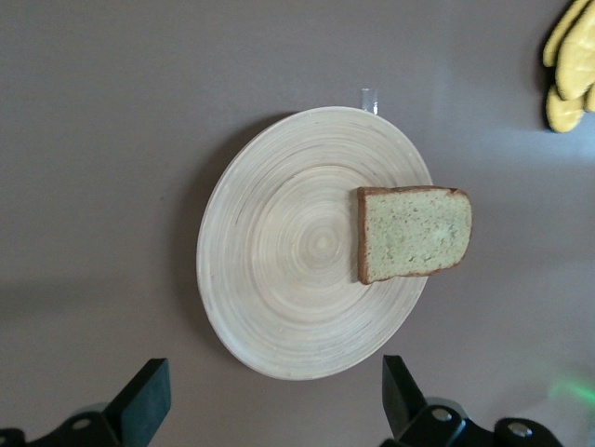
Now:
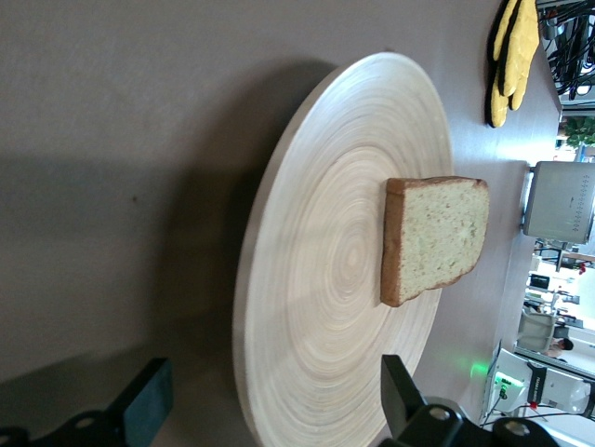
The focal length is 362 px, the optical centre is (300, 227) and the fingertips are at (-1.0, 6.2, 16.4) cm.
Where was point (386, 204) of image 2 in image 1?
[358, 206]
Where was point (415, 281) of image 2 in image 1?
[383, 267]
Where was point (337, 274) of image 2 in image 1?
[305, 252]
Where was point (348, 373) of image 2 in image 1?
[317, 323]
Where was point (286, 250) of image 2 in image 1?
[247, 230]
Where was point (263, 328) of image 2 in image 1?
[222, 270]
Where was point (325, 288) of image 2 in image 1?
[293, 260]
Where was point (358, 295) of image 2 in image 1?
[330, 271]
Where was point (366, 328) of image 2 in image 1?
[340, 297]
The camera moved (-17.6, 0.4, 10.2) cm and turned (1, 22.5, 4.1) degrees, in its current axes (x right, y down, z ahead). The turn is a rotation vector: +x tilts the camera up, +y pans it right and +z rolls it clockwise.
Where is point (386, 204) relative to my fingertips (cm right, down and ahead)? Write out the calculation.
Match in image 1: (358, 206)
Lens distortion: small
Without the rotation = (358, 206) rotated by (-1, -22.5, -4.1) degrees = (212, 213)
Parallax in x = 212 - 386 = -174 px
Pixels from centre = 212 - 300 = -88 px
Depth = (focal length * move right - pixels from centre * move ahead) / parallax = (362 * (-17.6) - (-88) * 10.2) / (-174) = (-6371.2 - (-897.6)) / (-174) = -5473.6 / (-174) = 31.5 cm
Right of the camera = (x - centre x) * depth / focal length = (386 - 300) * 31.5 / 362 = 7.5 cm
Down from the camera = (y - centre y) * depth / focal length = (204 - 227) * 31.5 / 362 = -2.0 cm
Offset = (right, down, depth) - fingertips = (7.5, -2.0, 31.5) - (-1.0, 6.2, 16.4) = (8.5, -8.2, 15.1) cm
Is that point where the fingertips would close? no
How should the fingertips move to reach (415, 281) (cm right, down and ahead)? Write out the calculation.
Match in image 1: (383, 267)
Lens distortion: small
Without the rotation = (383, 267) rotated by (-1, -22.5, -4.1) degrees = (242, 272)
Parallax in x = 242 - 415 = -173 px
Pixels from centre = 242 - 300 = -58 px
Depth = (focal length * move right - pixels from centre * move ahead) / parallax = (362 * (-17.6) - (-58) * 10.2) / (-173) = (-6371.2 - (-591.6)) / (-173) = -5779.6 / (-173) = 33.4 cm
Right of the camera = (x - centre x) * depth / focal length = (415 - 300) * 33.4 / 362 = 10.6 cm
Down from the camera = (y - centre y) * depth / focal length = (281 - 227) * 33.4 / 362 = 5.0 cm
Offset = (right, down, depth) - fingertips = (10.6, 5.0, 33.4) - (-1.0, 6.2, 16.4) = (11.6, -1.2, 17.0) cm
Is that point where the fingertips would close? no
